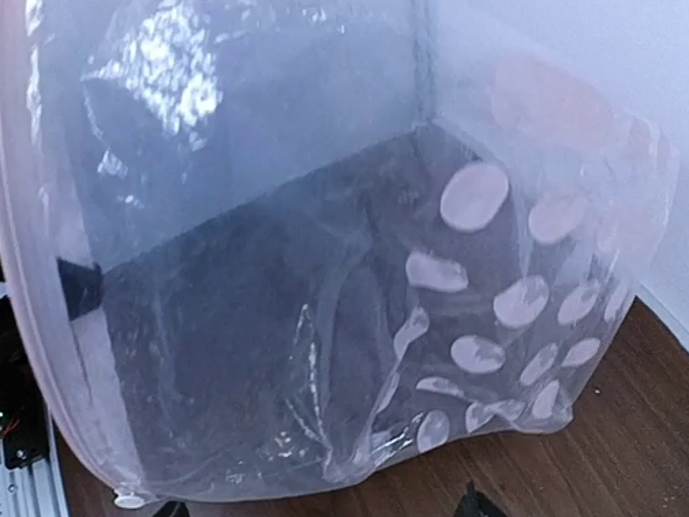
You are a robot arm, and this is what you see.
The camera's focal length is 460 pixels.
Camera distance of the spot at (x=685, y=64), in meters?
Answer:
0.338 meters
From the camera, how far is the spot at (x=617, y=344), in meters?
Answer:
0.457 meters
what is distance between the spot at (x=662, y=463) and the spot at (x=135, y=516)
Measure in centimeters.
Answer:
54.4 centimeters
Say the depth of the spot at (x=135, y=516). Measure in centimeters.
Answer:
39.1 centimeters
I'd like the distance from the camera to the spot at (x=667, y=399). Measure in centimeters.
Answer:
40.4 centimeters
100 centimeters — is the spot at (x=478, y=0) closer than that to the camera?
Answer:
Yes
